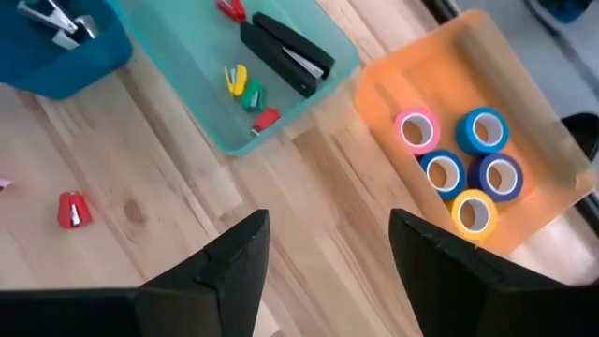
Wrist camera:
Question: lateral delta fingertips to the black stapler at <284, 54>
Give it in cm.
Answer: 3.4cm to the left

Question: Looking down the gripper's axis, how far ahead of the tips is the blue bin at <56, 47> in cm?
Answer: 29.3cm

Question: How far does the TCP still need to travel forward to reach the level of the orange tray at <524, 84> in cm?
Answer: 29.8cm

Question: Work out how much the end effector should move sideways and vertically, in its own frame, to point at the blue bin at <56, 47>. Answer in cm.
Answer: 30.9cm to the left; 6.7cm up

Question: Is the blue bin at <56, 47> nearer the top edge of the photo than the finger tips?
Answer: yes

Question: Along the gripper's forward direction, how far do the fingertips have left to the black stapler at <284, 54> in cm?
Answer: 29.9cm

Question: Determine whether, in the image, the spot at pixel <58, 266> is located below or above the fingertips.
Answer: below

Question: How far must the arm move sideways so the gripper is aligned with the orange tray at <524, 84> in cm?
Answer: 26.9cm to the right

